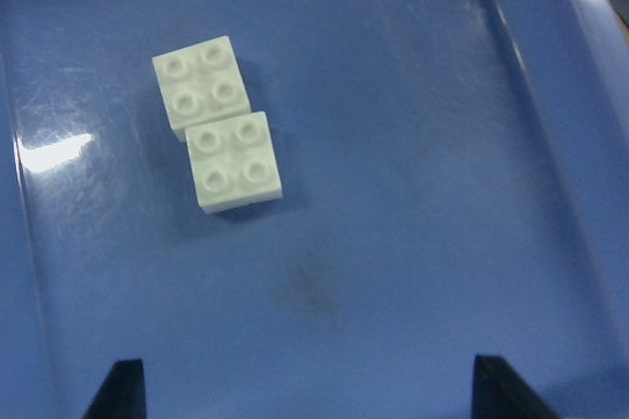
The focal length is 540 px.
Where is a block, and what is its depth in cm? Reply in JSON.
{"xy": [200, 81], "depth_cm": 20.8}
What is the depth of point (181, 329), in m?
0.208
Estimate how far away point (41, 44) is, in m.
0.237
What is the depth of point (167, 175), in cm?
22.2
